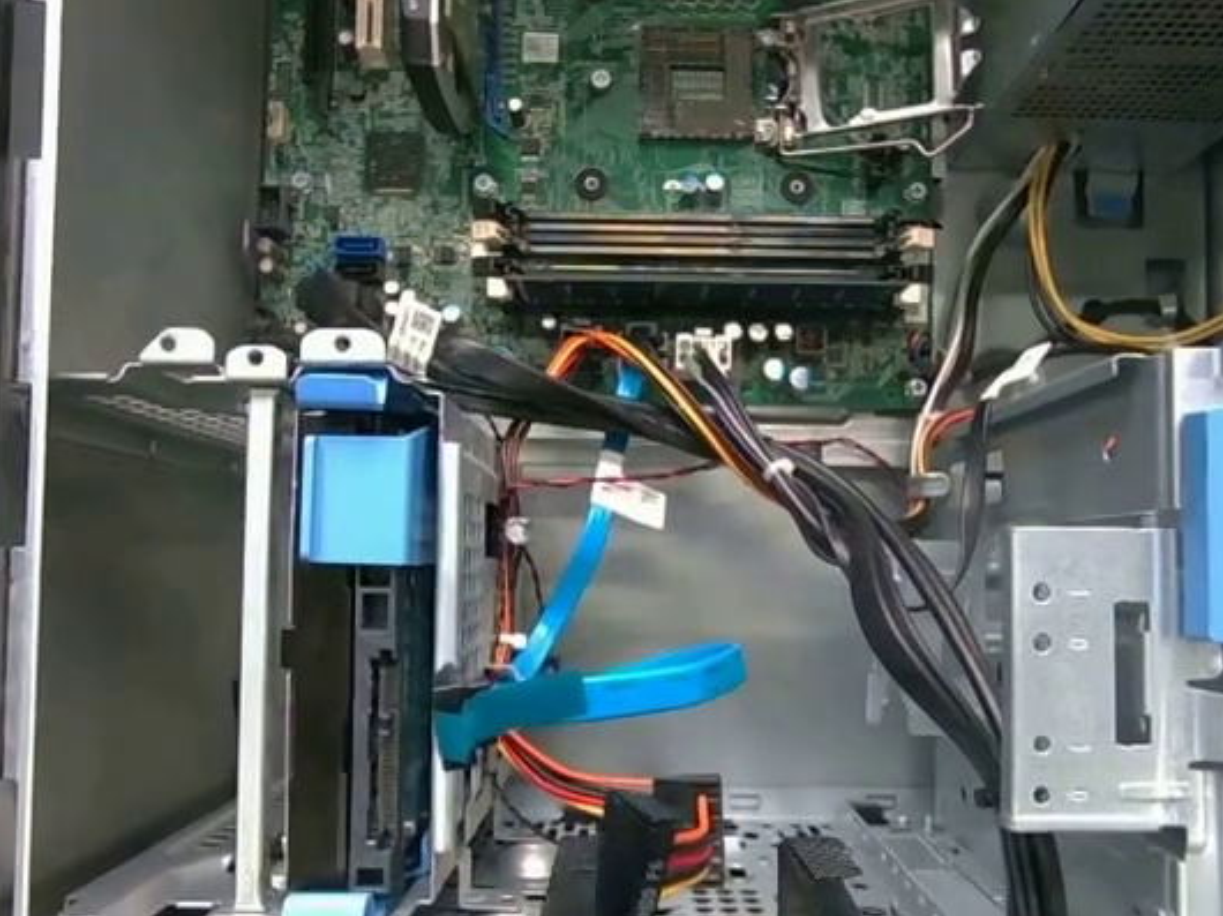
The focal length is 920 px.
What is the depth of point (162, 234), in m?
0.247
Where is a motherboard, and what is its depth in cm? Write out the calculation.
Location: (603, 185)
Edges: (264, 189), (933, 189)
Span in pixels = 933 - 264 = 669 px
Physical span ≈ 24.0 cm
Distance = focal length * physical span / span in pixels = 920 * 24.0 / 669 = 33.0 cm
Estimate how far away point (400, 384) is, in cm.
19.0
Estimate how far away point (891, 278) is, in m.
0.319
